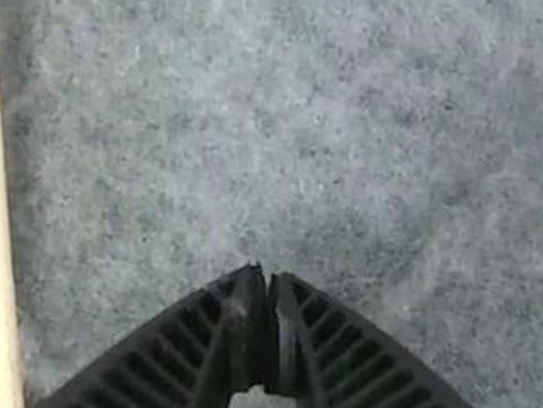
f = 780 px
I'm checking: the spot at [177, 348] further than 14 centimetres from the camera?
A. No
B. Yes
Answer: A
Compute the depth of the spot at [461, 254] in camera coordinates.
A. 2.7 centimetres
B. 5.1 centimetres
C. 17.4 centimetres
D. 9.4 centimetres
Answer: C
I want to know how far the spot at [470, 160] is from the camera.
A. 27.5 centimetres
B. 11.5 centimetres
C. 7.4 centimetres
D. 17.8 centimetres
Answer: D
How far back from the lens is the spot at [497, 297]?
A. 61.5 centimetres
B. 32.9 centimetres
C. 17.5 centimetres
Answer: C
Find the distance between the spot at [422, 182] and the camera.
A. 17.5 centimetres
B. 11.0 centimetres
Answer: A
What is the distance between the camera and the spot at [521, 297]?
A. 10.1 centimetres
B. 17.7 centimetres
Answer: B
